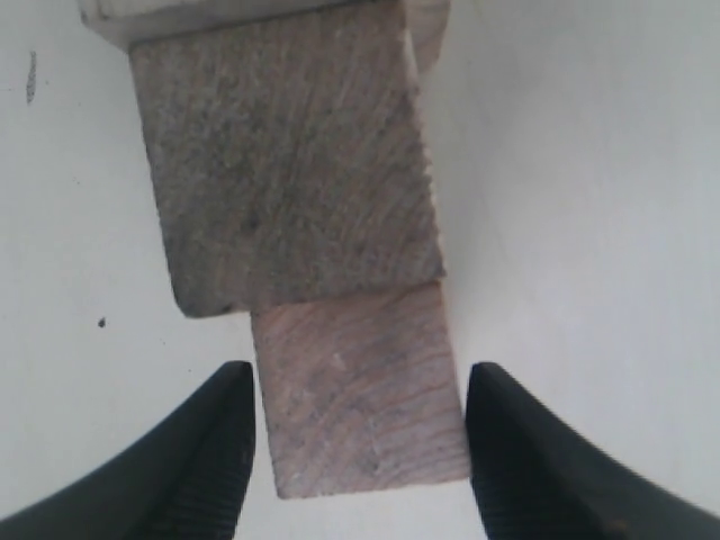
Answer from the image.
Say the depth of point (624, 153). I need it in metres. Roughly is fine. Just the number.
Answer: 0.14
Tell me how far into the scene point (288, 305) sits, measured from the camera. I need it in metres. Roughly is fine. Just the number.
Answer: 0.10
In terms of distance from the camera, by what margin does point (82, 392) exceed point (425, 191)? I need it in metres. Roughly is fine. Just the number.
Answer: 0.07
